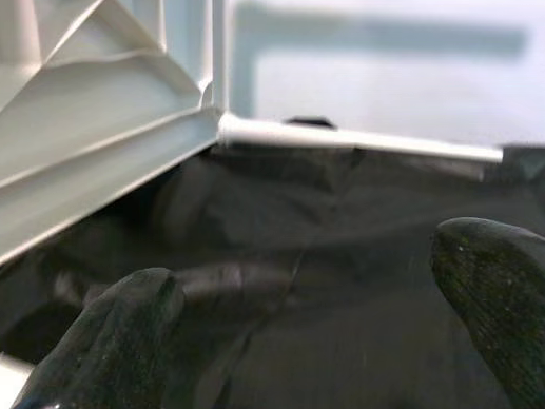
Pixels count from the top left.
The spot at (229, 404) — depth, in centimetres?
19.7 centimetres, roughly.
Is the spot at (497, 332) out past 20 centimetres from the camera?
No.
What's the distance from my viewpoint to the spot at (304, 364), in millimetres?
Roughly 230 millimetres from the viewpoint.
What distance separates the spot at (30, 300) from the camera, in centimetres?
It's 24.9 centimetres away.
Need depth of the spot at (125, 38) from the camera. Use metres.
Around 0.337 metres.
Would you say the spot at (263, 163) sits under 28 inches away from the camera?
Yes.
